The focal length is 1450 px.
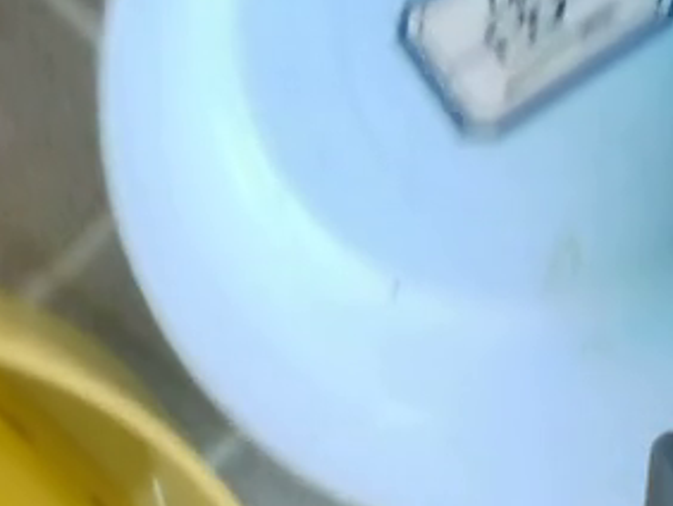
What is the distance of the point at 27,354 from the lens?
16.2 cm

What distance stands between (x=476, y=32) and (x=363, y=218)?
3.0 centimetres

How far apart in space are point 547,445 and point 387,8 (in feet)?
0.203

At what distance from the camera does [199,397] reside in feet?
0.688

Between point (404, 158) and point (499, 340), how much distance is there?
0.098 ft

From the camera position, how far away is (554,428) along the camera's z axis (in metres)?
0.195

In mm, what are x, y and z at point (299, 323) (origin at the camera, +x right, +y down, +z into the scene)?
(-5, 9, 193)

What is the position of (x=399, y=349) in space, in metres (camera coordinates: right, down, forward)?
(0.009, 0.013, 0.201)

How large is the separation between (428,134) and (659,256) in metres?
0.039

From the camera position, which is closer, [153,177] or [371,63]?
[153,177]

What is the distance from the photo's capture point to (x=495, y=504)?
17.9 centimetres

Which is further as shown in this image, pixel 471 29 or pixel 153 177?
pixel 471 29

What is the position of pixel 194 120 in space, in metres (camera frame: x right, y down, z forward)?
(-0.018, -0.017, 0.187)

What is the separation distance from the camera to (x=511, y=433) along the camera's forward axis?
0.194 m

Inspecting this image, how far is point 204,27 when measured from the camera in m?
0.186

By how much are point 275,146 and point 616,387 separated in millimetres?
58

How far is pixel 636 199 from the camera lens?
8.08 inches

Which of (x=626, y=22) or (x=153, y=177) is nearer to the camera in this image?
(x=153, y=177)

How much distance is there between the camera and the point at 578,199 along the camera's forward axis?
0.670ft

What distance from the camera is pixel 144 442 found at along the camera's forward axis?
21.2 cm

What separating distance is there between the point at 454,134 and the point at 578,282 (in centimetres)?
2.9
